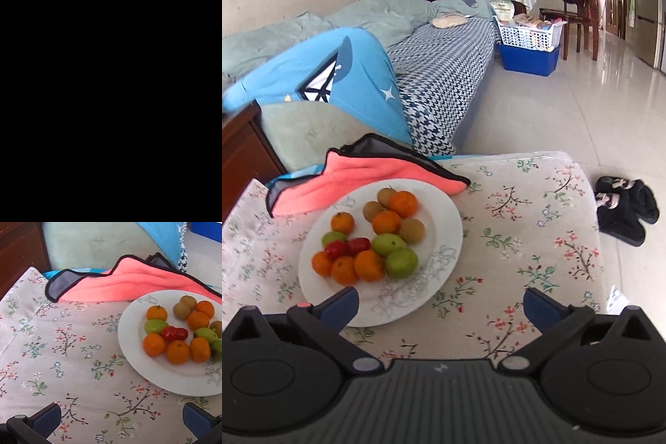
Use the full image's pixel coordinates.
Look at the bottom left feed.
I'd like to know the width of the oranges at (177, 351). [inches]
Around 1.3 inches
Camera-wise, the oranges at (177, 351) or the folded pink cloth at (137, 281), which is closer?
The oranges
